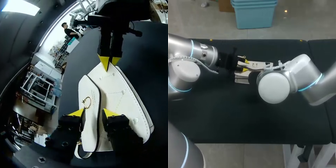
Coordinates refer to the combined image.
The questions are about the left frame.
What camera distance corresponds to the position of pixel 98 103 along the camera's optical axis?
121mm

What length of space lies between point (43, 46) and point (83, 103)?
6.28 m

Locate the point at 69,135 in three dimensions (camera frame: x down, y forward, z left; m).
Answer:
(0.054, 0.063, 0.017)

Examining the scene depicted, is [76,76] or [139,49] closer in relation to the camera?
[139,49]

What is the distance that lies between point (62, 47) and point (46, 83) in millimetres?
2680

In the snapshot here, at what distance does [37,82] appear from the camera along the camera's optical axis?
12.057 ft

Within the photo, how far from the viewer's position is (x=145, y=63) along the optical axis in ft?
0.42

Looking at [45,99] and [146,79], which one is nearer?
[146,79]

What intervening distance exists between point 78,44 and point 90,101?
132.3cm

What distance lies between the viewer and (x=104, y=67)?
0.504 ft

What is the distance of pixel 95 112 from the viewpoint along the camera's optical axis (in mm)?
125

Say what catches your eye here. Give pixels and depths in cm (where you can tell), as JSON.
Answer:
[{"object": "bag", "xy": [118, 95], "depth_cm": 10.4}, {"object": "ring", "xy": [86, 102]}]

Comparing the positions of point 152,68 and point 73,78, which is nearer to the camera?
point 152,68

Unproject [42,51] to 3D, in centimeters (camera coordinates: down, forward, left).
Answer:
(-254.2, 482.5, 338.5)

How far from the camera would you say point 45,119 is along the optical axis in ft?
11.11

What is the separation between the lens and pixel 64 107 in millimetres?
376

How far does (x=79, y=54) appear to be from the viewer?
0.69 m

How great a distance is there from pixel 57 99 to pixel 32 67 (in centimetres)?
287.9
